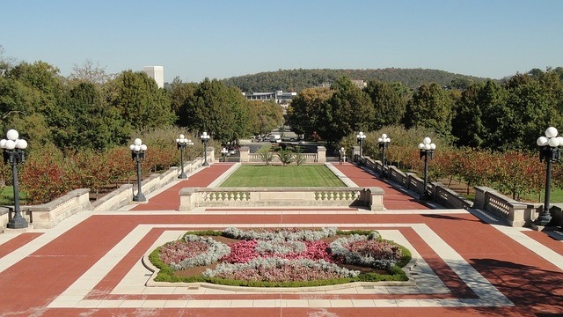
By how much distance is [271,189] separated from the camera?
75.9 ft

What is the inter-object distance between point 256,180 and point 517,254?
2385 cm

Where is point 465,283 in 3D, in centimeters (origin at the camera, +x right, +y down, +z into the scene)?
(460, 311, 1191)

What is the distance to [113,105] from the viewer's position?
2502 inches

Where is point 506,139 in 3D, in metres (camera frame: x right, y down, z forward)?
(25.22, -2.12, 53.50)

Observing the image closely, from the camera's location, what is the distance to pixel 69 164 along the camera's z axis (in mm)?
26703

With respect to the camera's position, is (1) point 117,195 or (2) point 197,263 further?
(1) point 117,195

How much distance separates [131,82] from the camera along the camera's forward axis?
63.9m

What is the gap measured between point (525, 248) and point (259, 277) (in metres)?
8.47

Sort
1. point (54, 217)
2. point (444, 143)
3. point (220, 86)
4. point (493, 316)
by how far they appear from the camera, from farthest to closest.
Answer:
point (220, 86)
point (444, 143)
point (54, 217)
point (493, 316)

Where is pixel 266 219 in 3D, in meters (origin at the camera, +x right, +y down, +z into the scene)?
(-0.62, 2.45, 19.08)

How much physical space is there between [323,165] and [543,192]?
21.3 meters

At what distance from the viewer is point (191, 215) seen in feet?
65.9

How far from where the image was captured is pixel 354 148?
53531mm

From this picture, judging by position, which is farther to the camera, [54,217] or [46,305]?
[54,217]

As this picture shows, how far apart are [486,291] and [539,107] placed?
4671 cm

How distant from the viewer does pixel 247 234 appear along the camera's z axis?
15.8m

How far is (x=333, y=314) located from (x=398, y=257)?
3839mm

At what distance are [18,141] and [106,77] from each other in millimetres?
52923

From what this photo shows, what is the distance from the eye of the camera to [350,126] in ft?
239

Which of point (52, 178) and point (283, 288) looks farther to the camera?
point (52, 178)

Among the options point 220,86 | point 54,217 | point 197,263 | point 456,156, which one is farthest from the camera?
point 220,86

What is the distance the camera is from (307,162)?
52094mm
